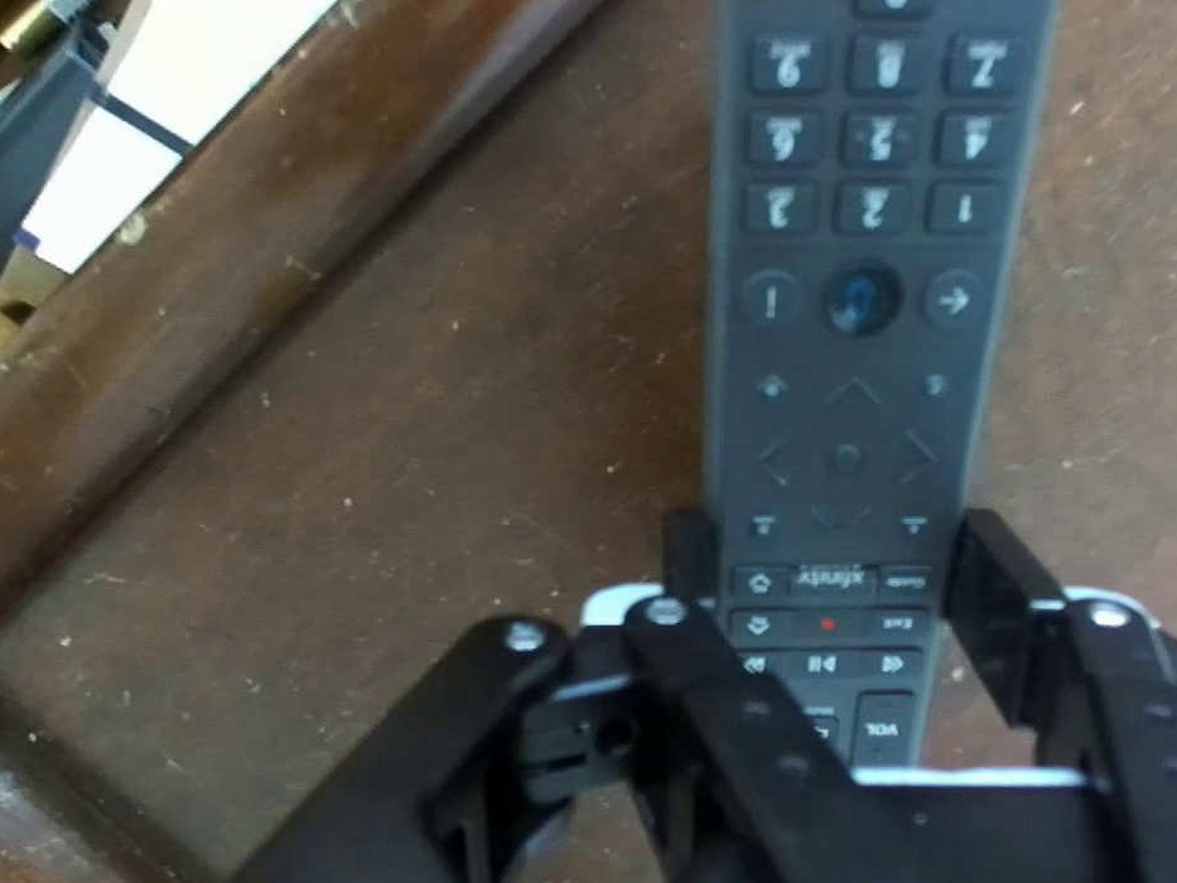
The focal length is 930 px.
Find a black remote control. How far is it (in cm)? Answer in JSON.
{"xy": [877, 90], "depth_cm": 12.7}
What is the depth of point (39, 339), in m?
0.193
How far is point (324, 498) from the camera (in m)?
0.229
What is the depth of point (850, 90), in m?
0.127
